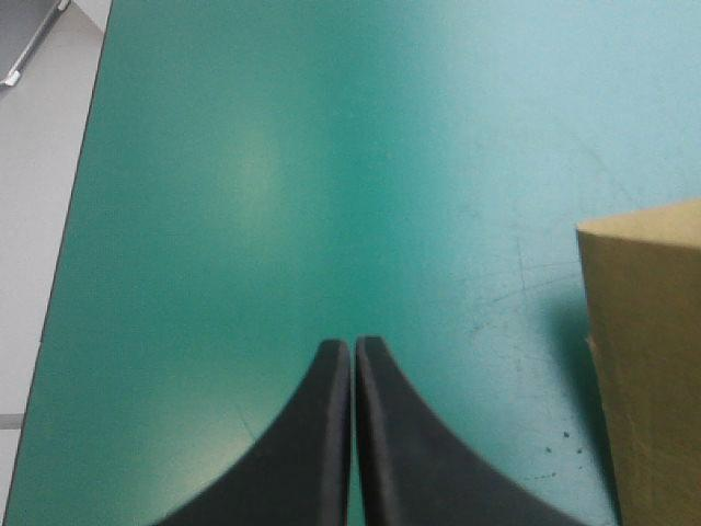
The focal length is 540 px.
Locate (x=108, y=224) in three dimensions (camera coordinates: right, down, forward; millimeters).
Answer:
(-192, -10, 440)

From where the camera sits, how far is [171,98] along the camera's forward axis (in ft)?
1.535

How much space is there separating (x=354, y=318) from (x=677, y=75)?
28.0 centimetres

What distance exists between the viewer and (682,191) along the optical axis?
0.354 meters

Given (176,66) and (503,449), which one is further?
(176,66)

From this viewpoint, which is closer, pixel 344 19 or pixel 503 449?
pixel 503 449

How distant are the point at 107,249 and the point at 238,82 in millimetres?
173

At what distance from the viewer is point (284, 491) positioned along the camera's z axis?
0.212 feet

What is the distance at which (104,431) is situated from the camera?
0.384 m

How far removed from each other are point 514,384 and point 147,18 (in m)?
0.442

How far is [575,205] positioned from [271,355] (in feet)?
0.757

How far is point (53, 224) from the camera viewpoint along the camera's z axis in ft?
1.507

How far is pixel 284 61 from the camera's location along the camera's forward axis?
455 mm

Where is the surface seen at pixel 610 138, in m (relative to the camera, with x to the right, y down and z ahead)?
(0.181, -0.067, 0.375)

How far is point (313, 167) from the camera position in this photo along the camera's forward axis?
0.418 m

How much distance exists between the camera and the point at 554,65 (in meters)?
0.401

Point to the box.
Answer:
(646, 363)
